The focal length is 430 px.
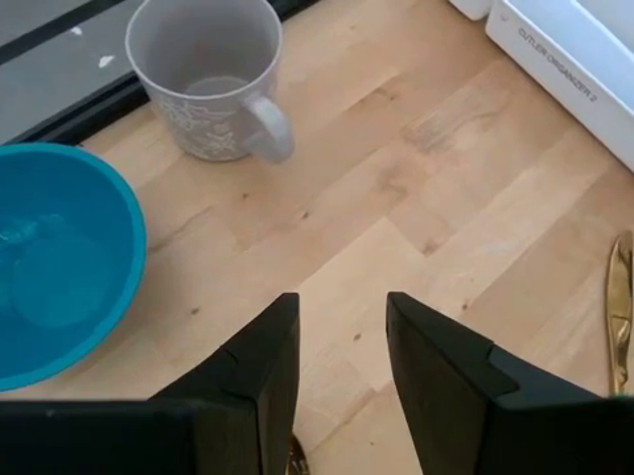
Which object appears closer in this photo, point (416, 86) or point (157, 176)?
point (157, 176)

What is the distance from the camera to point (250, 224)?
334 millimetres

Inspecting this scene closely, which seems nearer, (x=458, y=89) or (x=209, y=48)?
(x=209, y=48)

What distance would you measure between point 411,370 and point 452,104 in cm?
34.7

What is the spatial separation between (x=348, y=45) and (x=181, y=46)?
157mm

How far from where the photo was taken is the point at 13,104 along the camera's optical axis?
1.345 metres

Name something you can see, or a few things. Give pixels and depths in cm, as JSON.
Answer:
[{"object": "grey mug", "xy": [209, 73], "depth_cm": 36.0}, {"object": "blue bowl", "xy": [4, 269], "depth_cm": 29.2}]

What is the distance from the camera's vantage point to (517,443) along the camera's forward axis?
0.178 feet

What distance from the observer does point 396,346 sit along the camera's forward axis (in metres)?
0.100

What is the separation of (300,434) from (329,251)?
13.2 centimetres

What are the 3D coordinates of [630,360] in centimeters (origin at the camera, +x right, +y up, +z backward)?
(23.1, -9.1, -31.8)

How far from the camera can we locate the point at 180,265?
31.9 centimetres

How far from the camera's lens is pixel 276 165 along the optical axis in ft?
1.159

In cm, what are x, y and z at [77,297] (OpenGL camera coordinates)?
(-17.2, -4.3, -30.0)

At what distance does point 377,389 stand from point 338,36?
31.6cm

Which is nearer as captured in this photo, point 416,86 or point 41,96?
point 416,86

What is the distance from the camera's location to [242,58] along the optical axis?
34.8 cm

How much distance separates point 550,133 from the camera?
38.4cm
